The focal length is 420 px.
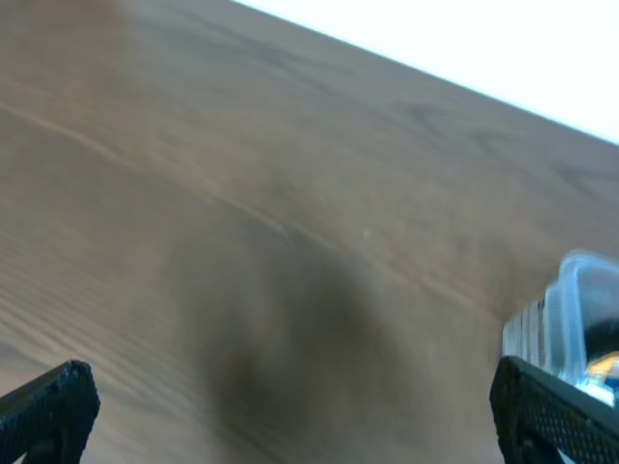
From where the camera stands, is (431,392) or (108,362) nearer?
(108,362)

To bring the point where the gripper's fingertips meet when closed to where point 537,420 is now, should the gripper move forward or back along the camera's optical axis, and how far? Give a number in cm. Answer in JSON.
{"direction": "back", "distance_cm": 2.6}

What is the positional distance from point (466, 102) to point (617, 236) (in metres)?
0.238

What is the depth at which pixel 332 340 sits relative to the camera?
1.123 ft

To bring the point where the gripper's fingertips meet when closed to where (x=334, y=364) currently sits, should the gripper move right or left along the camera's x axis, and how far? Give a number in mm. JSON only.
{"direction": "right", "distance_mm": 26}

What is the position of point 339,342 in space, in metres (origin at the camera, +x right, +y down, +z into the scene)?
(0.024, 0.090, 0.343)

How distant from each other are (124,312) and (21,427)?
0.889 feet

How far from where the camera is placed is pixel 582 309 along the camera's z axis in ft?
1.104

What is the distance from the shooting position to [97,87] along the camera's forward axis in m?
0.456

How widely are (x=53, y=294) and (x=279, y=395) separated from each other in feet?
0.634

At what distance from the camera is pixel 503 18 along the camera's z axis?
53.0 centimetres

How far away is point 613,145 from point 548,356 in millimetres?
427

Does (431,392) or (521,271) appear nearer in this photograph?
(431,392)

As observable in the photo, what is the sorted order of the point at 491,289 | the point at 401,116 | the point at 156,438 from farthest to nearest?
the point at 401,116, the point at 491,289, the point at 156,438

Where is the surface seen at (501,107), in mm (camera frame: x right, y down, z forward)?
(257, -168, 579)

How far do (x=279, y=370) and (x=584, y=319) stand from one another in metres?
0.242

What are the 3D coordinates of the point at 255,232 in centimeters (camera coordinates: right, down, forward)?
(-5.0, 0.1, 38.7)

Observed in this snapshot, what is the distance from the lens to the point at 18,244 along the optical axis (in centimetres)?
33.4

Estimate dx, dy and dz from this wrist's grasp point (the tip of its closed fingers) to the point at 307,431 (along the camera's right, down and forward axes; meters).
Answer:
(0.005, 0.109, 0.205)

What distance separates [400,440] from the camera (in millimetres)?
310

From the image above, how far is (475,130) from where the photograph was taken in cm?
53.8

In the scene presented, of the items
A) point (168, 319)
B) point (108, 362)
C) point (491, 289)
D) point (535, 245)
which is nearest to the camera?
point (108, 362)

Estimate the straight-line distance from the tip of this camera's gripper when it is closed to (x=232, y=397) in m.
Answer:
0.230

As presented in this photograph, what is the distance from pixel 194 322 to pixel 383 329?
157 mm

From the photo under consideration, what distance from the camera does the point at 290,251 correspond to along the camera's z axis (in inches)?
15.06

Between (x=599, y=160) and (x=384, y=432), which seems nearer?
(x=384, y=432)

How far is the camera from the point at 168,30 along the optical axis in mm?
540
